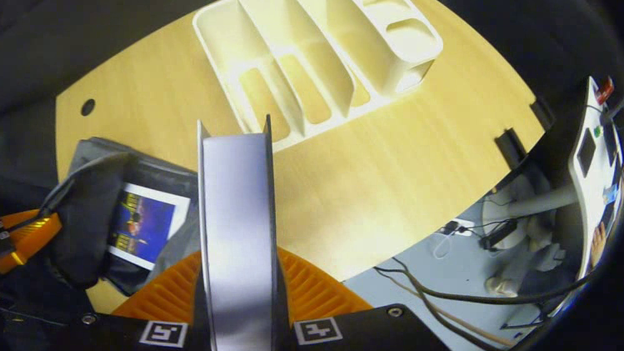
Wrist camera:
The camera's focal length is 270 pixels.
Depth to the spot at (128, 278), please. 37.6cm
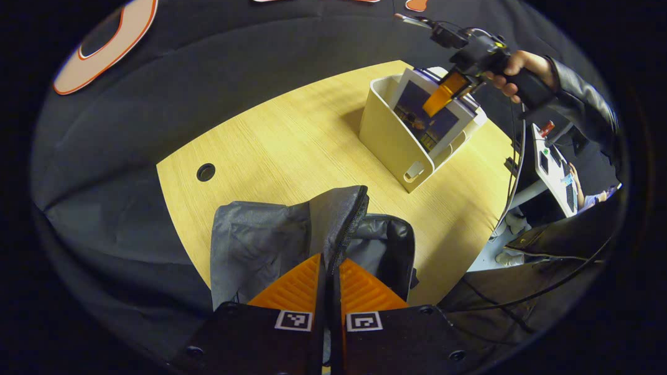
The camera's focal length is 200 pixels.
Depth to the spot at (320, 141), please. 51.9cm
